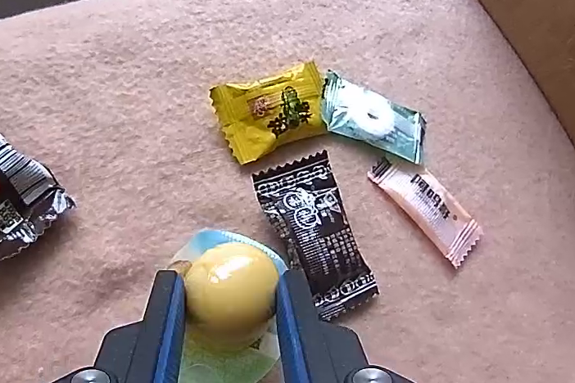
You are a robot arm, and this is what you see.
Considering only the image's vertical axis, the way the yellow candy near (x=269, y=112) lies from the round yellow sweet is up.
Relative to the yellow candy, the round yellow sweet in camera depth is closer.
